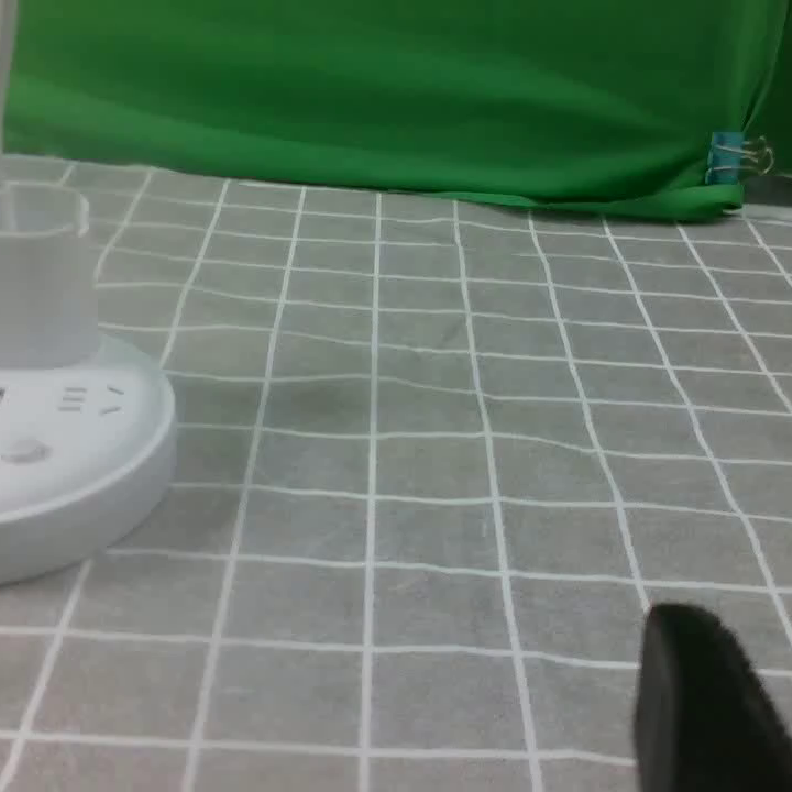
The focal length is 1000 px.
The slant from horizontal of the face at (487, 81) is 87°.
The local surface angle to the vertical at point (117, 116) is 28°.
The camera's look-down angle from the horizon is 33°.
